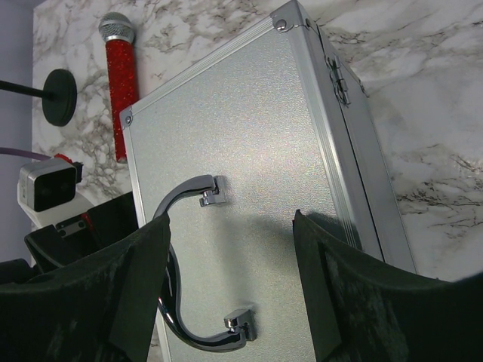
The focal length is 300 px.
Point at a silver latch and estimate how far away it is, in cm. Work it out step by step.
Pixel: (334, 64)
Edge pixels: (332, 58), (346, 105)
Size in pixels = √((346 - 332)² + (105 - 58)²) = 49 px
True size ≈ 2.8 cm
Depth = focal length · true size / size in pixels = 300 · 2.8 / 49 = 17.1 cm
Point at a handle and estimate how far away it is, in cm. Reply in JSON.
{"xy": [238, 322], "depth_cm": 16.4}
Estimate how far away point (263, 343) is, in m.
0.166
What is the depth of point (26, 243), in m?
0.240
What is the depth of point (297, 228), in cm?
13.9
